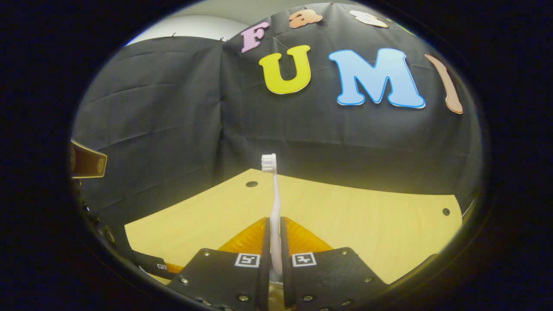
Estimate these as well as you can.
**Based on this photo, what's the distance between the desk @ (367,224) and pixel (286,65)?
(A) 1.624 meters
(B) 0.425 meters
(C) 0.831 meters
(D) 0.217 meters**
C

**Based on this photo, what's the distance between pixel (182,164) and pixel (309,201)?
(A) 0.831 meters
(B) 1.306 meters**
A

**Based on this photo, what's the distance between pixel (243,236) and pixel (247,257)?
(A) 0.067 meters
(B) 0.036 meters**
B

